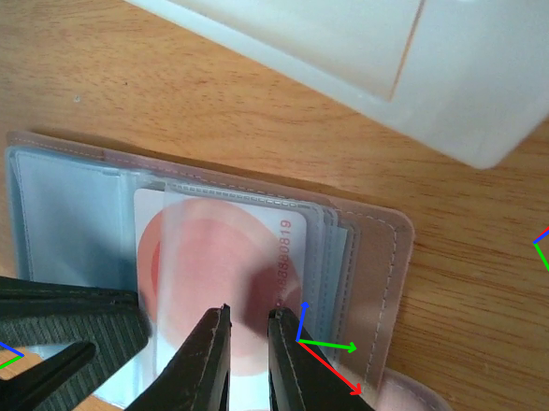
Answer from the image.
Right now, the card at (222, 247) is 0.9 inches from the gripper tips.
